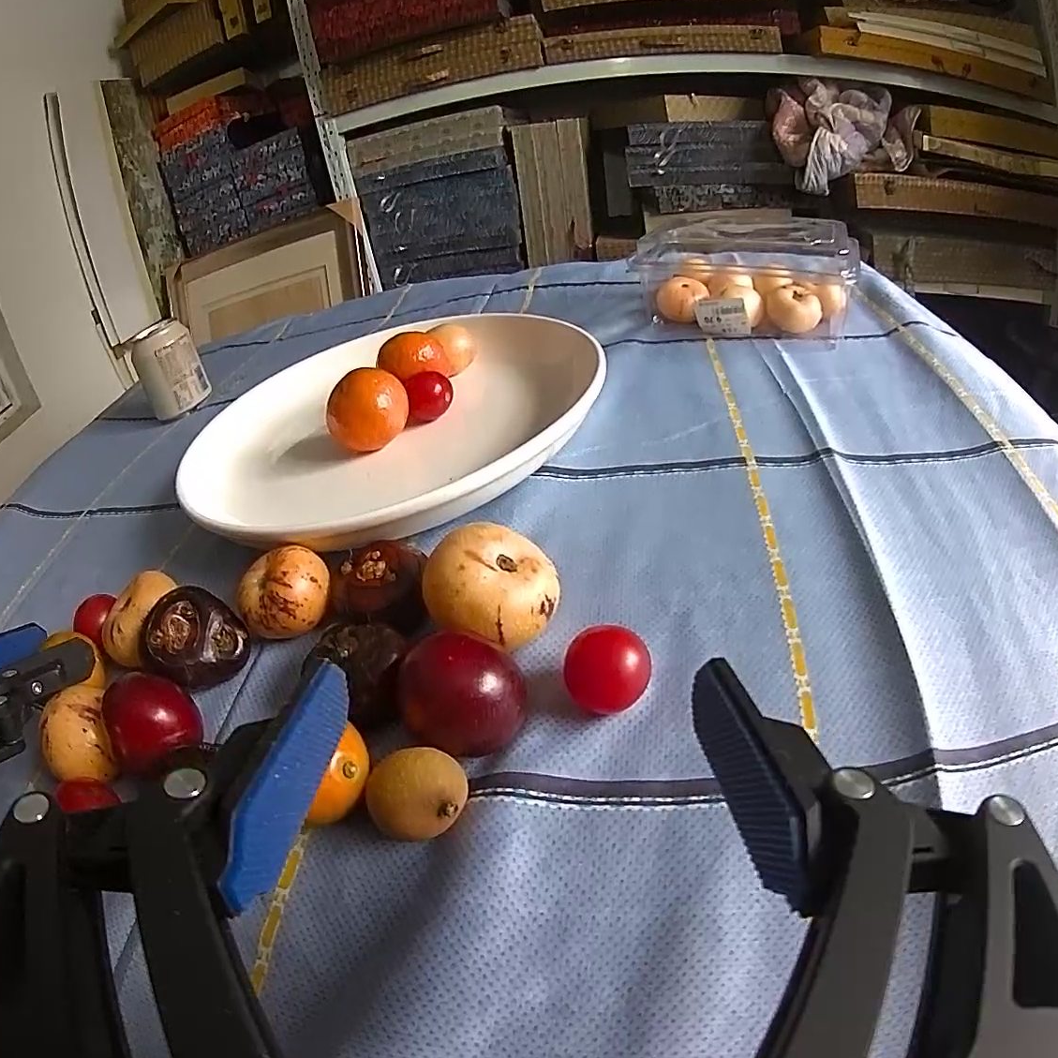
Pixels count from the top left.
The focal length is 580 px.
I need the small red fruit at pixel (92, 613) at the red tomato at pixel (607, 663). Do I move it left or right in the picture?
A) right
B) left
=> A)
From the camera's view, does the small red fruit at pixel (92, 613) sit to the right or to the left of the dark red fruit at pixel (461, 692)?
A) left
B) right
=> A)
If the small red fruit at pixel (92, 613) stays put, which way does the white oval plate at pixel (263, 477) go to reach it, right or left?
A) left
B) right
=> A)
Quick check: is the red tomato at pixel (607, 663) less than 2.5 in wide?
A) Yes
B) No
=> A)
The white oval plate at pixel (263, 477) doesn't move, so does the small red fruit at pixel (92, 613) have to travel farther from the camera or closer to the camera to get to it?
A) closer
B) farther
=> B)
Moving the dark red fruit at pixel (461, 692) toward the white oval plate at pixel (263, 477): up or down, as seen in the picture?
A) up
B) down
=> A)
